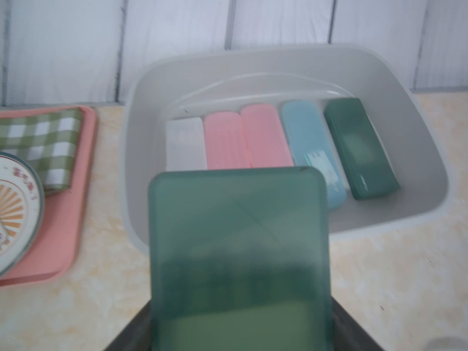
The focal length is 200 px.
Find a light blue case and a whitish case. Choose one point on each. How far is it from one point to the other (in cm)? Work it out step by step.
Light blue case: pixel (308, 142), depth ≈ 36.0 cm
Whitish case: pixel (185, 146), depth ≈ 34.8 cm
Gap in the image plane ≈ 22.2 cm
Depth gap = 36.0 − 34.8 = 1.2 cm
Total distance = √(gap in the image plane² + depth gap²) = √(22.2² + 1.2²) = 22.2 cm
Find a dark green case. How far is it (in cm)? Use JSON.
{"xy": [359, 146], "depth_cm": 35.1}
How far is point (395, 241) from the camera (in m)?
0.326
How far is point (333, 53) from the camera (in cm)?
35.9
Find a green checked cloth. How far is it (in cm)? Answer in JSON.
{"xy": [35, 142], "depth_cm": 35.1}
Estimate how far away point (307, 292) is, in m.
0.069
